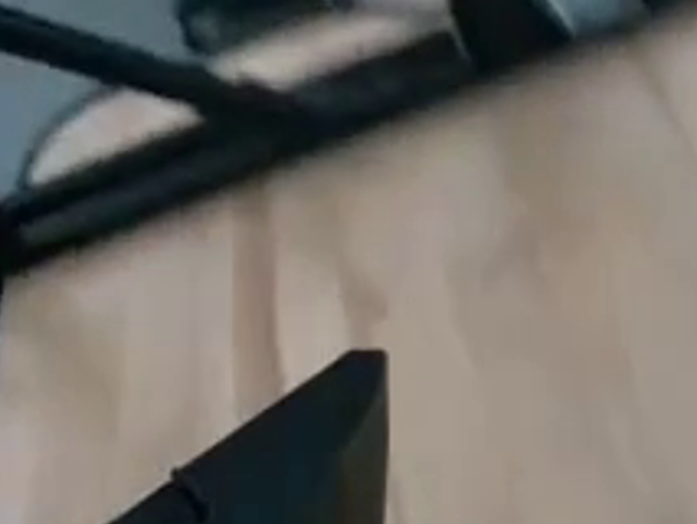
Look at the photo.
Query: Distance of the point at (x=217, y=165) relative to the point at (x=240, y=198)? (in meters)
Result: Roughly 0.026 m in a straight line.
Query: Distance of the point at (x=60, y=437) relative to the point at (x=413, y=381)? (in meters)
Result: Roughly 0.197 m in a straight line.
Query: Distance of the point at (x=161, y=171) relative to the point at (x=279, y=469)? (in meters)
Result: Roughly 0.638 m in a straight line.
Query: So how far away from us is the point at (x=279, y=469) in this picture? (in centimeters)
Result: The point at (x=279, y=469) sits about 7.7 cm away.
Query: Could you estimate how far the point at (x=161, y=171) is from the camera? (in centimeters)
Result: Somewhere near 70.0 cm.
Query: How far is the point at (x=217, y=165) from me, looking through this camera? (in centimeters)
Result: Approximately 67.6 cm.
